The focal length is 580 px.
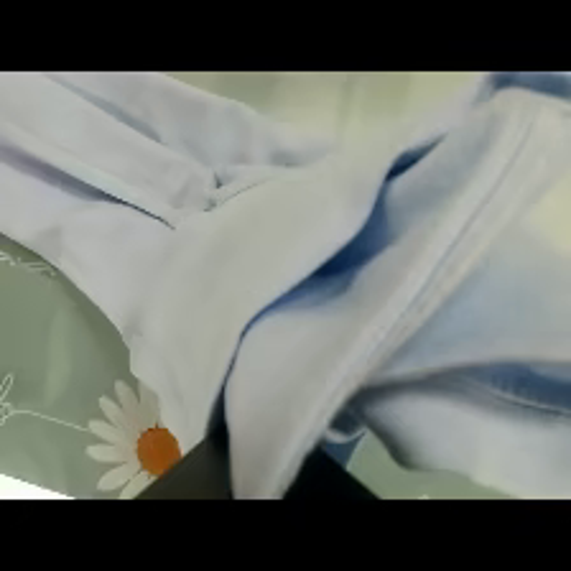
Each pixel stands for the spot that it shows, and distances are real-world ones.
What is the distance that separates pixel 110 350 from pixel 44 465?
11.3 centimetres

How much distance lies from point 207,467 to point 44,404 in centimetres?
34.3

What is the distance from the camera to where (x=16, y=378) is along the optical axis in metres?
0.46

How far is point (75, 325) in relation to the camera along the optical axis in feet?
1.44

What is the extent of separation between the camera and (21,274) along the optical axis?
0.44 meters

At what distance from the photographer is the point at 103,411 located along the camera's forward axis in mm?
442

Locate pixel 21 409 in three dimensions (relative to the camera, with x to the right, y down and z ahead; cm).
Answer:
(-17.8, 7.2, 46.1)

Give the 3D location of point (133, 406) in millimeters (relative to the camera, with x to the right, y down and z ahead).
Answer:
(-84, 66, 433)

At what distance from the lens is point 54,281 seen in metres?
0.44

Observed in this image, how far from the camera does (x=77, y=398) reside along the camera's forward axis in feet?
1.47

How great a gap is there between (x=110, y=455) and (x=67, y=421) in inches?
1.71

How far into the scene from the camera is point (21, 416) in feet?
1.52

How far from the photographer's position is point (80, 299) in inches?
17.01

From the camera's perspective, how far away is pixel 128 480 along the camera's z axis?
0.44 meters

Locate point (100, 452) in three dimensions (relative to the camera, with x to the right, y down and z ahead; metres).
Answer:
(-0.112, 0.103, 0.446)

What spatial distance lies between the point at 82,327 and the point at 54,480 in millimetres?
127

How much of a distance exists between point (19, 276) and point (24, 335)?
0.04 meters

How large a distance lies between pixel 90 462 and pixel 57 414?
0.149ft
